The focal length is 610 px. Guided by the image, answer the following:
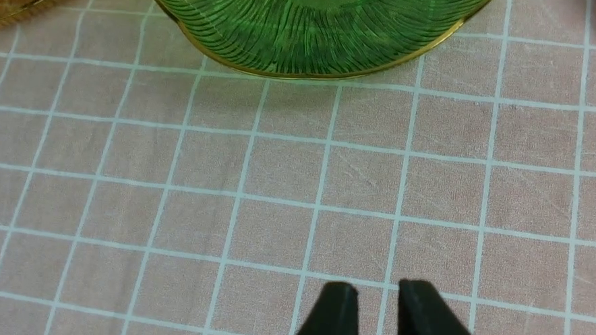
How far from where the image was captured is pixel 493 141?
13.98 inches

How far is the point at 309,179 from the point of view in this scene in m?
0.375

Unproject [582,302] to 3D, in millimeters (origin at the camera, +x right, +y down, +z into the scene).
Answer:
(151, 72, 314)

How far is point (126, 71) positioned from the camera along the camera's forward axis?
43.4cm

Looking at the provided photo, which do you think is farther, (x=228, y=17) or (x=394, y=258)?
(x=228, y=17)

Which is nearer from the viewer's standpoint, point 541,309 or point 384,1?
point 541,309

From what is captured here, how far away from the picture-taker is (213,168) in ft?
1.289

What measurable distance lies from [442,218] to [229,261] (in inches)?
5.06

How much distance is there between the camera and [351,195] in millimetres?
366

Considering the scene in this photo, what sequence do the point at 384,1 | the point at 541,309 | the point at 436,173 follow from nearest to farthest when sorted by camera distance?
1. the point at 541,309
2. the point at 436,173
3. the point at 384,1

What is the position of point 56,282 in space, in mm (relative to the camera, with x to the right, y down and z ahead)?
(-147, 70, 391)

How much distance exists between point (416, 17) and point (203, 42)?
137 mm

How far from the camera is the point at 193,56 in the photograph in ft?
1.399

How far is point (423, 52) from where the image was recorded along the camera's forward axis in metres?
0.348

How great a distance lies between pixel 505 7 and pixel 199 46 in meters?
0.193

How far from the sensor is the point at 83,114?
1.407ft

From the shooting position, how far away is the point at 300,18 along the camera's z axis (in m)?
0.415

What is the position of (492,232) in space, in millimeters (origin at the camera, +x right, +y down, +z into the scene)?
(110, 37, 338)

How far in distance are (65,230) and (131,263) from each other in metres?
0.052

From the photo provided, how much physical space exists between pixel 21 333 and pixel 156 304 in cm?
8.5

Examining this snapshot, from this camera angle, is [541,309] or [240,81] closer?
[541,309]

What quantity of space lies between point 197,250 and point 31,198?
0.122 meters

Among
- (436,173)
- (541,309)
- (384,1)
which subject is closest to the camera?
(541,309)
